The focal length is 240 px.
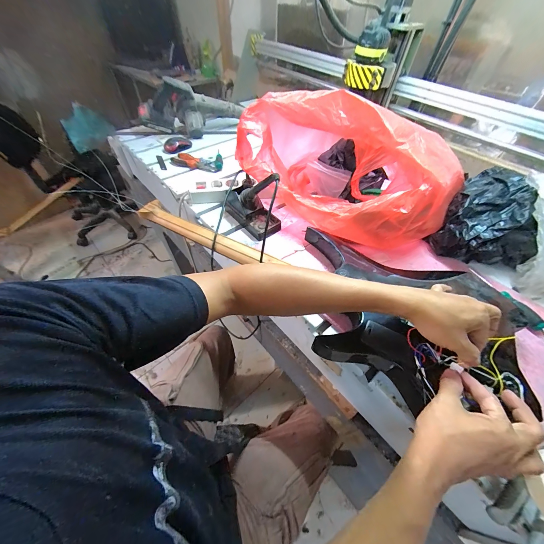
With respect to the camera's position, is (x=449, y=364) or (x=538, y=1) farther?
(x=538, y=1)

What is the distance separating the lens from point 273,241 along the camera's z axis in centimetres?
54.6

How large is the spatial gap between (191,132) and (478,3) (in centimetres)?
103.0

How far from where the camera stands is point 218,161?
2.360ft

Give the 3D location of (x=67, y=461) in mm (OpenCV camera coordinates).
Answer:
(-134, 124, 156)

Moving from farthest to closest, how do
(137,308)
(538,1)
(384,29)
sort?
(538,1) > (384,29) > (137,308)

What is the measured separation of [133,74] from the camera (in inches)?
48.20

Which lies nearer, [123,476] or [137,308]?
[123,476]

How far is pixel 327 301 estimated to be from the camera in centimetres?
31.3

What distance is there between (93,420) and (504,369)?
0.48m

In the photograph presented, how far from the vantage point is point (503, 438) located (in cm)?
24.1

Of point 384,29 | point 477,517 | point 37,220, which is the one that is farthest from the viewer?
point 37,220

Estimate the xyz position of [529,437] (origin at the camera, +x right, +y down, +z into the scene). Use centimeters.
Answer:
(28.0, 18.1, 25.9)

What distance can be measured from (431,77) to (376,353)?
0.91 metres

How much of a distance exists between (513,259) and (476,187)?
0.541ft

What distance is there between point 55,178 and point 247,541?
1.73 m

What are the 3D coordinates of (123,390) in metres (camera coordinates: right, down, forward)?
(-0.146, 0.116, 0.233)

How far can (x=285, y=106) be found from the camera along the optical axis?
20.23 inches

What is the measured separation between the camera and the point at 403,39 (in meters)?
0.62

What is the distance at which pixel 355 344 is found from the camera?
35.1 cm

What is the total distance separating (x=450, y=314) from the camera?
28.7cm

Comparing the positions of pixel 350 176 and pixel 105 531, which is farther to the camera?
pixel 350 176

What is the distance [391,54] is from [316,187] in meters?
0.45
